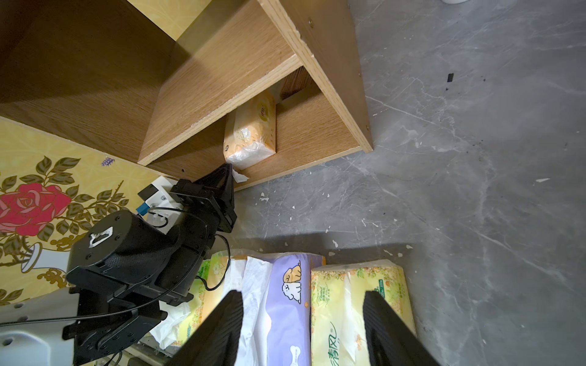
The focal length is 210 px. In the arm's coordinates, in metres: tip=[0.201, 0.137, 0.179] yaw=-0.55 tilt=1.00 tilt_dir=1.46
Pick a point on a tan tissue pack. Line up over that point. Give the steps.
Tan tissue pack: pixel (251, 123)
Spot straight below the gripper: (376, 290)
Offset right in the picture ~ -0.162 m
Offset up in the picture ~ 0.227 m
Picture right, in the arm's axes = (cos(yaw), sin(yaw)) = (cos(-0.55), sin(-0.55)) = (0.853, -0.523)
Picture up, in the arm's axes = (-sin(yaw), cos(yaw)) = (0.523, 0.853)
Move = offset right * picture right + offset up * picture up = -0.162 * (0.853, -0.523) + 0.227 * (0.523, 0.853) = (-0.019, 0.278) m
Target = tip + move = (0.201, 0.137) + (-0.019, 0.278) = (0.182, 0.415) m
Distance to move = sqrt((-0.019)**2 + 0.278**2) = 0.279 m
Already lined up (within 0.02 m)? 0.279 >= 0.02, so no
